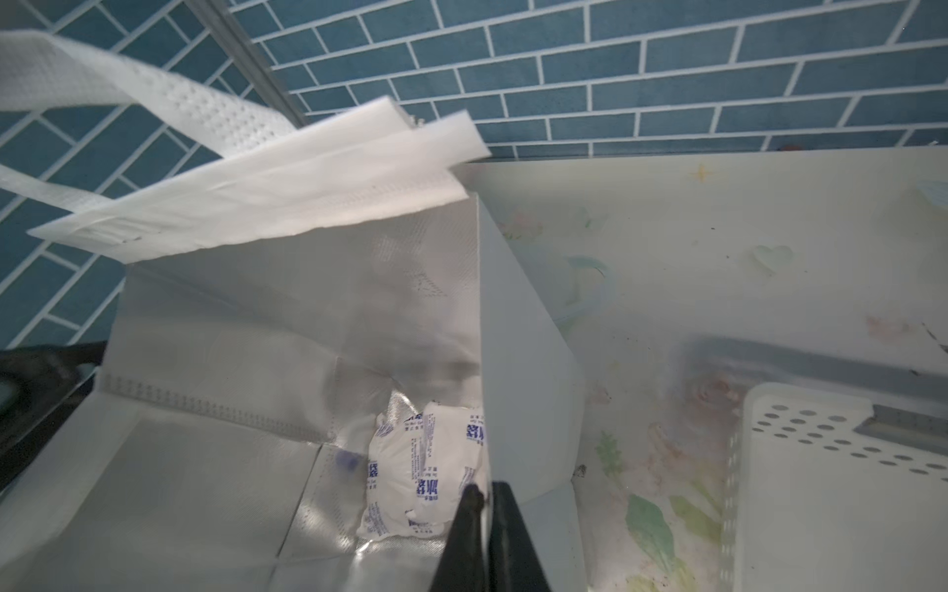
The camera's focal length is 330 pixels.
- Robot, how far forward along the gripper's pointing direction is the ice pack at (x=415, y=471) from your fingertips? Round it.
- Looks like 16 centimeters.
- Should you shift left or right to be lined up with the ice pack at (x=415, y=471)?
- Left, that's it.
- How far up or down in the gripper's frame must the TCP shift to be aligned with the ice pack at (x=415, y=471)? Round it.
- Move the gripper 19 centimeters down.
